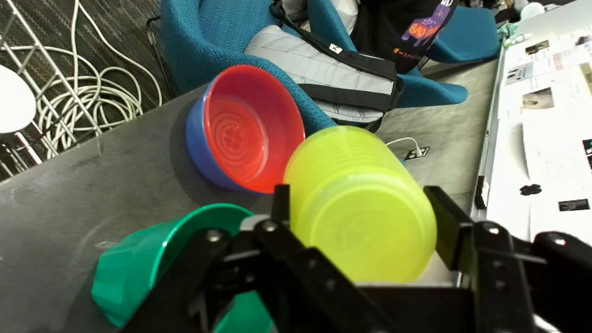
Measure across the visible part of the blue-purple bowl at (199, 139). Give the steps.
Physical size ≈ 11.8 cm
Edges: (215, 184), (273, 76)
Size in pixels = √((273 − 215)² + (184 − 76)²) = 123 px
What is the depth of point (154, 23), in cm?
128.0
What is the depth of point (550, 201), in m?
0.984
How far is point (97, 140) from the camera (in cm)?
25.4
